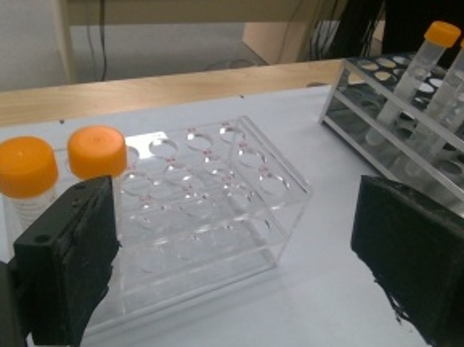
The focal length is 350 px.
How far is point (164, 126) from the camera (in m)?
0.347
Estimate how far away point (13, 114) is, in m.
0.365
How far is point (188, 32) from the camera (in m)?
2.302
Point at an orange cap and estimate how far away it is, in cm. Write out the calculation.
Location: (23, 164)
Endpoints: (16, 139), (30, 197)
Size in pixels = √((30 − 16)² + (197 − 139)²) = 60 px
True size ≈ 2.1 cm
Distance from the camera = focal length × true size / size in pixels = 350 × 2.1 / 60 = 12.2 cm
